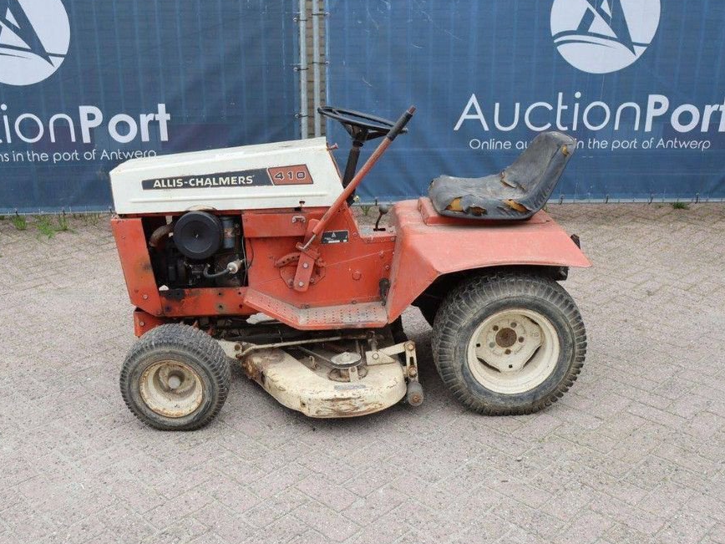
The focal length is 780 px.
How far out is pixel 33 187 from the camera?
7.37 m

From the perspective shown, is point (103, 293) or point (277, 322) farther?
point (103, 293)

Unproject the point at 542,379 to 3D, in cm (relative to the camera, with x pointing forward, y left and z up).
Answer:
(413, -95, -57)

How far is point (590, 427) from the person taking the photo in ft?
13.3

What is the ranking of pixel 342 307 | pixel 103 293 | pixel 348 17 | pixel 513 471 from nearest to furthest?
pixel 513 471 → pixel 342 307 → pixel 103 293 → pixel 348 17

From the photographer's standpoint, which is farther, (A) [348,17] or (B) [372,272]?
(A) [348,17]

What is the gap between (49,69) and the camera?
7130 millimetres

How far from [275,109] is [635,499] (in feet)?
16.8

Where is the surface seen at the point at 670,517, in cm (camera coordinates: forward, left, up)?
(335, -131, -105)

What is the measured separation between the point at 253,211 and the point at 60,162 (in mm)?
4011

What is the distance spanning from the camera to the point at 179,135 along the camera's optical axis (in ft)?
24.3

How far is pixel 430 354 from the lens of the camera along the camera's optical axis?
4925mm

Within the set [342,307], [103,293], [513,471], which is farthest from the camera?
[103,293]

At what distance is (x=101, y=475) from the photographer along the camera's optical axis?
3.66 metres

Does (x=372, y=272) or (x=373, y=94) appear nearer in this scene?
(x=372, y=272)

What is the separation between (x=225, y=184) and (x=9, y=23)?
4241 mm

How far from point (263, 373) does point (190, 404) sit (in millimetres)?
428

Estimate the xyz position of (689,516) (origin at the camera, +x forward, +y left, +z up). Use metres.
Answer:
(3.36, -1.39, -1.04)

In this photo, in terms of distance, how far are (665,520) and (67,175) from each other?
610cm

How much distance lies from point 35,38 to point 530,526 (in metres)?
6.19

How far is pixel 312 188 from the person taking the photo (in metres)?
4.09

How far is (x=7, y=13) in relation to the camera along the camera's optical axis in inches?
275

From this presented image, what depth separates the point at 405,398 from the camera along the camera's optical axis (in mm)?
4180
